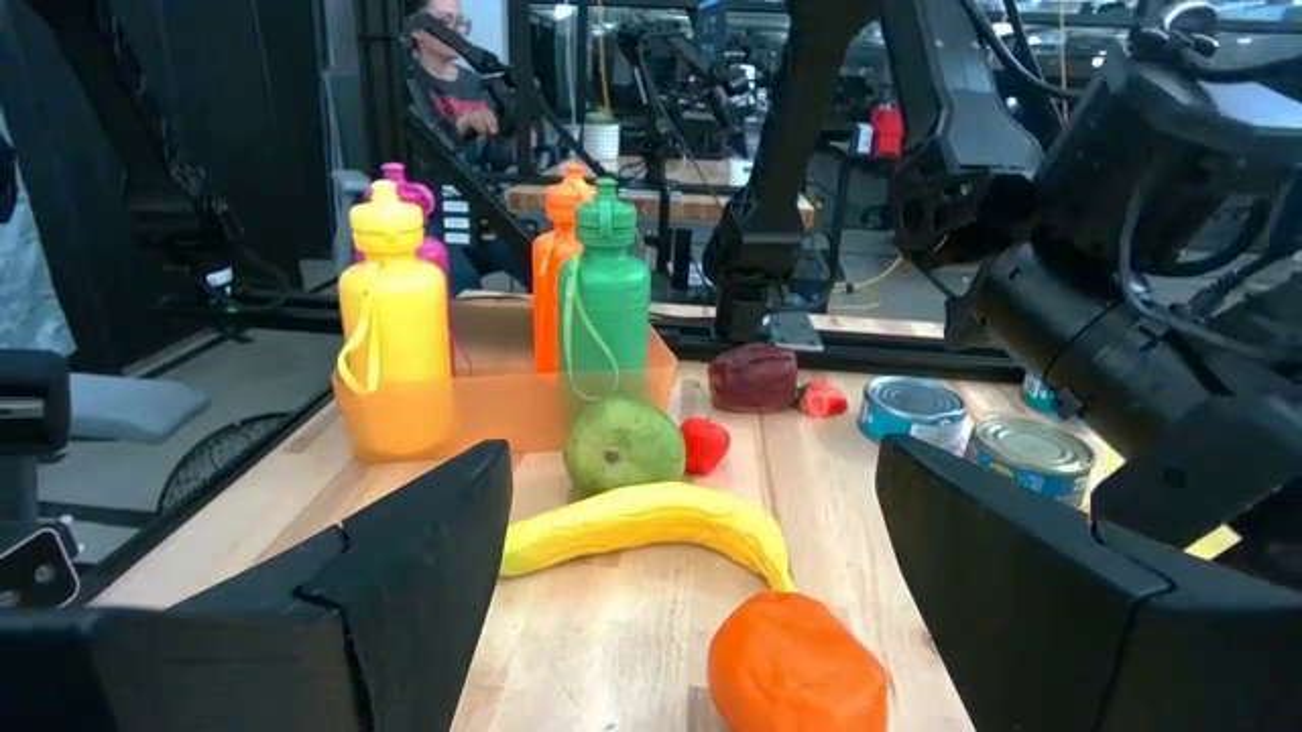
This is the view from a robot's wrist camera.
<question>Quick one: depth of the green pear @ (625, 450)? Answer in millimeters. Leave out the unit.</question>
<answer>420</answer>
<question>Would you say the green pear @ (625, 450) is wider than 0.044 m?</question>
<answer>yes</answer>
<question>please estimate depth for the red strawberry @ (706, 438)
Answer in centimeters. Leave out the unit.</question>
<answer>48.8</answer>
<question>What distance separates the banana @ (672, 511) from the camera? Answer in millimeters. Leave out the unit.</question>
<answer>398</answer>
